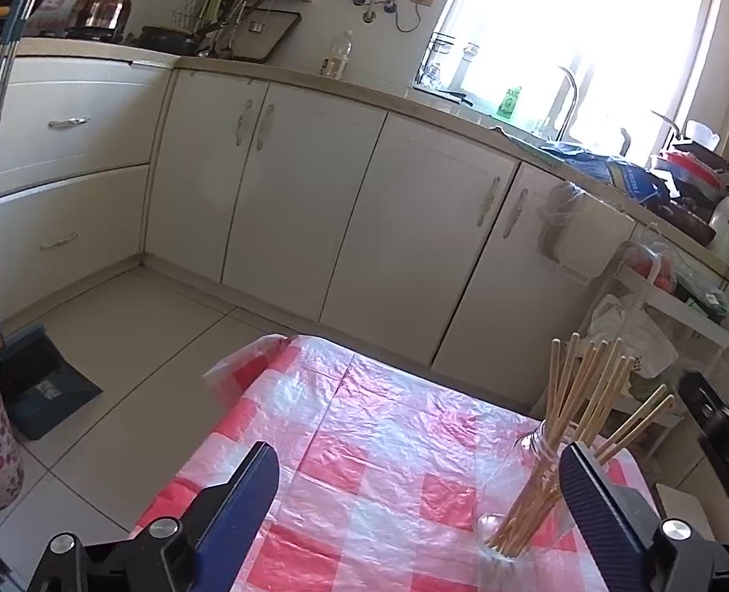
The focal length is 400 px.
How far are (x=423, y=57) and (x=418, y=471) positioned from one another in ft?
4.974

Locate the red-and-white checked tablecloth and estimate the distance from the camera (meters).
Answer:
(368, 539), 0.265 meters

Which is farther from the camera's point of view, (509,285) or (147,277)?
(147,277)

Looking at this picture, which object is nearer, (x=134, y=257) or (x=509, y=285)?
(x=509, y=285)

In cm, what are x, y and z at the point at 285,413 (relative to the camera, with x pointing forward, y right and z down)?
(36.8, -7.8, 11.0)

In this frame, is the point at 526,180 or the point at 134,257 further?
the point at 134,257

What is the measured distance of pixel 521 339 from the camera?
101.3 centimetres

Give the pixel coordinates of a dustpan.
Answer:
[41,378]

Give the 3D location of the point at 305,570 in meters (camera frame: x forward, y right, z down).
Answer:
(0.227, -0.047, 0.187)

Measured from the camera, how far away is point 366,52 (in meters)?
1.392

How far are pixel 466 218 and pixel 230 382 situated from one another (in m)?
0.710

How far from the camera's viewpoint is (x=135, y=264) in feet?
4.293

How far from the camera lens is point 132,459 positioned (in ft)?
2.243

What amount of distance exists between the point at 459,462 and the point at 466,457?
1.3cm

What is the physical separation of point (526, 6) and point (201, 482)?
187.4cm

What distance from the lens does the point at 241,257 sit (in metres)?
1.199

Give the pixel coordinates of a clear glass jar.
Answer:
(533, 523)

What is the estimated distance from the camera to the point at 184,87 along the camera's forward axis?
3.574 ft

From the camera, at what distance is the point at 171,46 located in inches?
43.96

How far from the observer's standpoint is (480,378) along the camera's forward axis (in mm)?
1075
